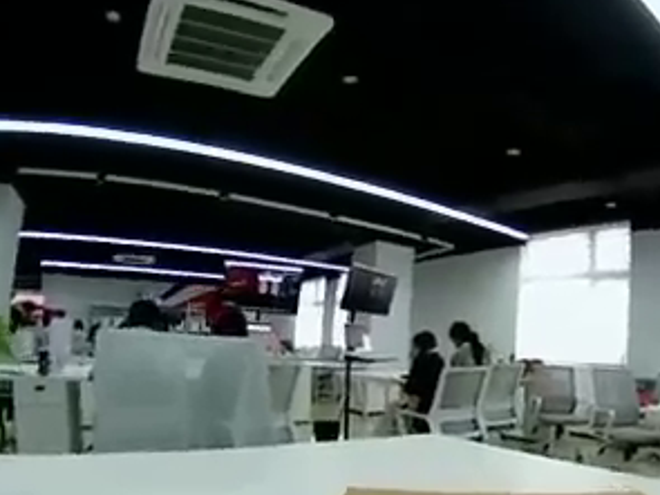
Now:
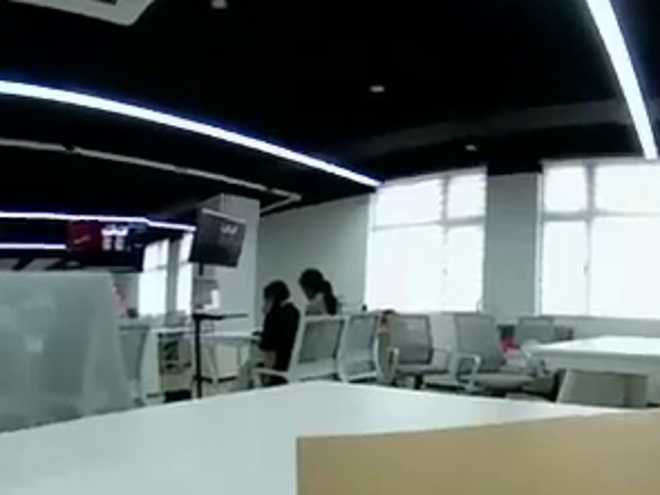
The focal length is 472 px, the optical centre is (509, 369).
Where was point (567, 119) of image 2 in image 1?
out of view
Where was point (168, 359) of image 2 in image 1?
[322, 389]
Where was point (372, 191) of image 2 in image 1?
[522, 243]
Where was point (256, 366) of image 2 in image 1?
[400, 406]
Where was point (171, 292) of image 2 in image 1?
[327, 327]
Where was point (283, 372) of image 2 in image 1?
[424, 415]
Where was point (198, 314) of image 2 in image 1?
[349, 356]
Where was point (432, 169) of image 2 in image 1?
[578, 223]
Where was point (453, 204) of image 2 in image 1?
[599, 258]
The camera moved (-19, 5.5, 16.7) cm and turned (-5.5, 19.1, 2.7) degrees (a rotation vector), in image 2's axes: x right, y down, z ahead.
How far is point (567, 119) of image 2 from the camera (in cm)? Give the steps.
Match in image 1: out of view, so can't triangulate
Depth by eye ≈ 383.8 cm
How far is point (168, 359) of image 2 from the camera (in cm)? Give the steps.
Match in image 1: (322, 389)
Lens distortion: too large to triangulate
Depth by eye ≈ 419.2 cm
